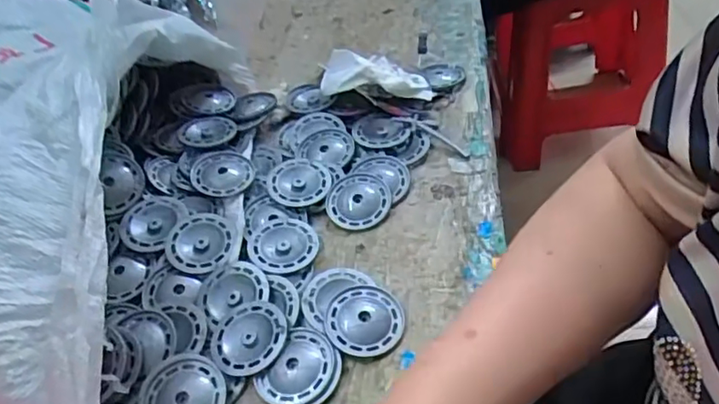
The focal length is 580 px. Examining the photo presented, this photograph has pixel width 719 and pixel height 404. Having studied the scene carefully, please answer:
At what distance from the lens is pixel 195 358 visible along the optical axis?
0.411 meters

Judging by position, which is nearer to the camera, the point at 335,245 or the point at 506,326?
the point at 506,326

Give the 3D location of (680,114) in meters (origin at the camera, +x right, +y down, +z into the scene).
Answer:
(0.149, -0.041, 0.269)

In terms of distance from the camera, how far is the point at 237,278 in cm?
45.6

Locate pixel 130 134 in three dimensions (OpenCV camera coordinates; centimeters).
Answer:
(-22.7, -6.7, 57.5)

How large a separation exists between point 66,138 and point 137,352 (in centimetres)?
16.1

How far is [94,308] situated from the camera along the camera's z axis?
13.48 inches

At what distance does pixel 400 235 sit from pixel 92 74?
0.269 meters

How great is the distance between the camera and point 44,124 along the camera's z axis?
0.420 metres

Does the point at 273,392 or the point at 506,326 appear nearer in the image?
the point at 506,326

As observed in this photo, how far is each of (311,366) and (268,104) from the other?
316 millimetres

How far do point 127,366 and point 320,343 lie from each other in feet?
0.449

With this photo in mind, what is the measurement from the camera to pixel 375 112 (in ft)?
1.926

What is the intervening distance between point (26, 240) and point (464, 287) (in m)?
0.301

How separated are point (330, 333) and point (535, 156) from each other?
109.3 cm

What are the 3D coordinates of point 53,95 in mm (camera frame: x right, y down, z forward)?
(-227, -79, 429)

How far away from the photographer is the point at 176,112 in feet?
1.984

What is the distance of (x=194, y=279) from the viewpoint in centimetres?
46.5

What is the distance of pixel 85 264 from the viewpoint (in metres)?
0.346

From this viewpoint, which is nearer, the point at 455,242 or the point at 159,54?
the point at 455,242

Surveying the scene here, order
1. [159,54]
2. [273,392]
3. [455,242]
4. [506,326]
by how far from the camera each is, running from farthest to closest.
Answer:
[159,54], [455,242], [273,392], [506,326]

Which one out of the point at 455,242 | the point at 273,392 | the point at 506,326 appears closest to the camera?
the point at 506,326

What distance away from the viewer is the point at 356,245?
0.485 m
